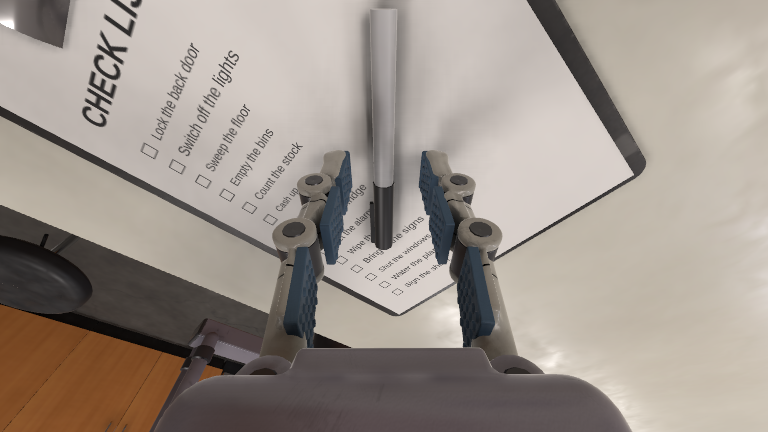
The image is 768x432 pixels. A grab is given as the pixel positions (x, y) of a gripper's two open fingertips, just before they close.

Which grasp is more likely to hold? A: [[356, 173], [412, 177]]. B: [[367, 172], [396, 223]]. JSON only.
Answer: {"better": "A", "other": "too_narrow"}

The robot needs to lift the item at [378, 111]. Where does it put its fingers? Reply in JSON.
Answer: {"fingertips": [[354, 152], [412, 154]]}

